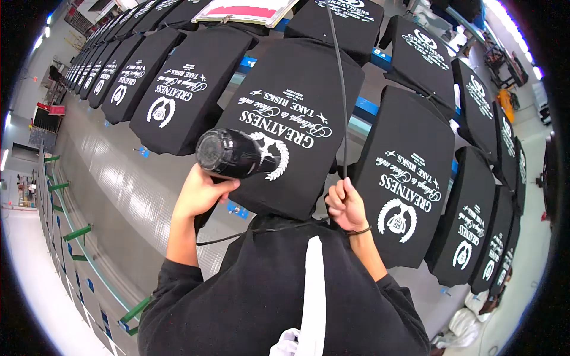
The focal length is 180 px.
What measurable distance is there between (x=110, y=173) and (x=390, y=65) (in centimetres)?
295.8

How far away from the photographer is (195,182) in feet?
0.960

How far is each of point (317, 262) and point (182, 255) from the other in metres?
0.245

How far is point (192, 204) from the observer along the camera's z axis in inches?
11.26

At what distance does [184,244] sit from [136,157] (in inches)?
76.72

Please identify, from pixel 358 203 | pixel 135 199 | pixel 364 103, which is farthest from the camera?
pixel 135 199

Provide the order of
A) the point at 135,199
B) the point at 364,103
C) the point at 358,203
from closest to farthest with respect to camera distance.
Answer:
the point at 358,203 → the point at 364,103 → the point at 135,199

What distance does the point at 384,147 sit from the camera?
546 mm

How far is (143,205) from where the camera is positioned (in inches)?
60.22

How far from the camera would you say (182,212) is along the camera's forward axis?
28.2cm

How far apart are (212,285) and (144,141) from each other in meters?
0.725

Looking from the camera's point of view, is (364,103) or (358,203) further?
(364,103)

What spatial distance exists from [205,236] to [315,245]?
131.9cm

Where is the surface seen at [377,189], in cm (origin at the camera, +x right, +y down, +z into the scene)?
(31.6, 3.6, 53.2)

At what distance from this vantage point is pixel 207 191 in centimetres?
29.6

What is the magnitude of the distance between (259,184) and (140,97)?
786mm

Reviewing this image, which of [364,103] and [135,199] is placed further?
[135,199]

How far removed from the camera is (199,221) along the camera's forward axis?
1.099 feet

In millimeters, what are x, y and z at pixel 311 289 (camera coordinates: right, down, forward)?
(39, 133, 189)

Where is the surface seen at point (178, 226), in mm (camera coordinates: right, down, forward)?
(-180, 85, 282)

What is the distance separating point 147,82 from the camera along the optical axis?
67.2 centimetres

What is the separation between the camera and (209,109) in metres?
0.660
